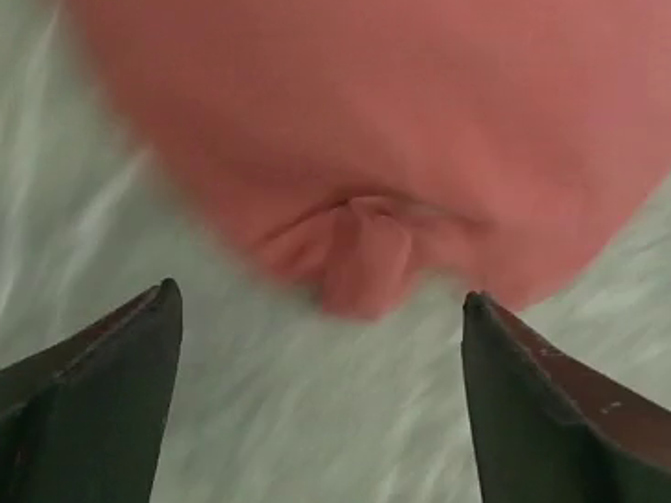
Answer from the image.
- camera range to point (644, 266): 0.471 metres
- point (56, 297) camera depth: 0.272 metres
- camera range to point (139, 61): 0.278 metres
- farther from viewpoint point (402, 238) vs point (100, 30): Point (402, 238)
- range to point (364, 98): 0.295 metres
